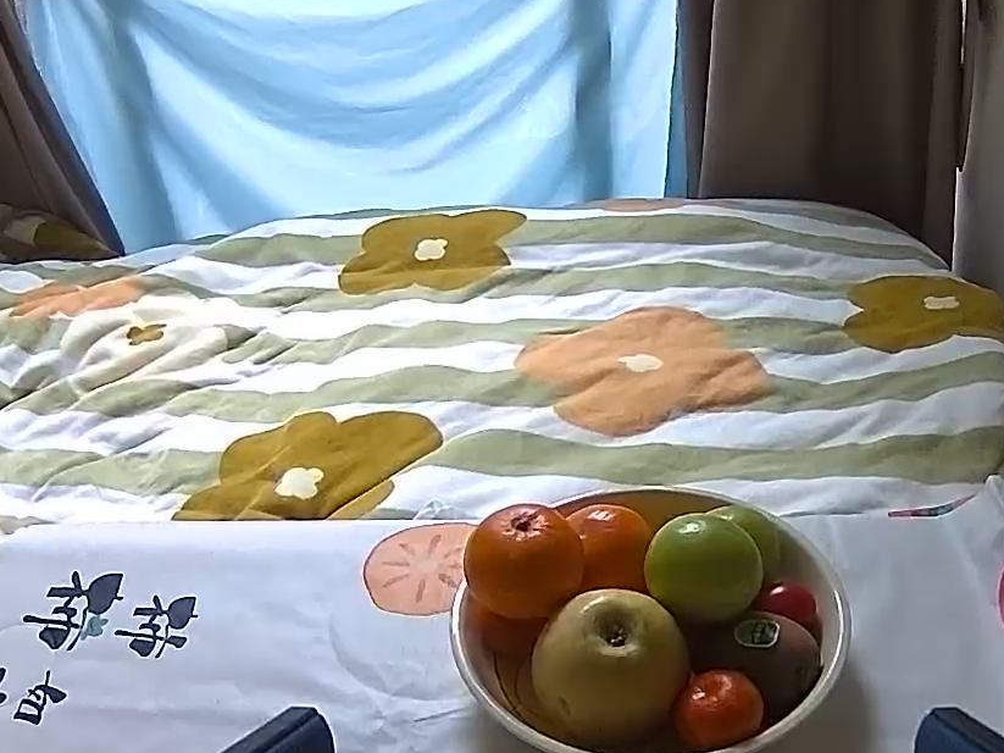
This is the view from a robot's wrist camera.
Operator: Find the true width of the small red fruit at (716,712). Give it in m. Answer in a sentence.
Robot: Side to side, the width of the small red fruit at (716,712) is about 0.04 meters.
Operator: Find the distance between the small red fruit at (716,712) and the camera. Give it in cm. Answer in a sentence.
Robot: The depth of the small red fruit at (716,712) is 39 centimeters.
